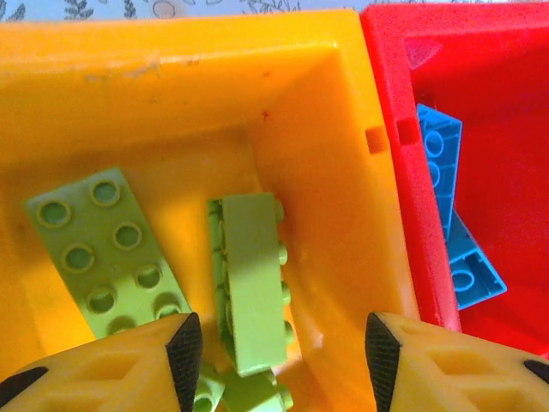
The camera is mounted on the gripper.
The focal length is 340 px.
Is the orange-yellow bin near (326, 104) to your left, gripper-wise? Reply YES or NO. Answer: NO
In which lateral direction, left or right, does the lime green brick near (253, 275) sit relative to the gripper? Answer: Relative to my fingers, the lime green brick near (253, 275) is on my left.
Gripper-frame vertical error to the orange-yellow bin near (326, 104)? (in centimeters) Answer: In the wrist camera image, the vertical offset of the orange-yellow bin near (326, 104) from the gripper's pointing line is 5.7 cm up.
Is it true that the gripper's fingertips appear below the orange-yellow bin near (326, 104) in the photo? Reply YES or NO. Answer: YES.
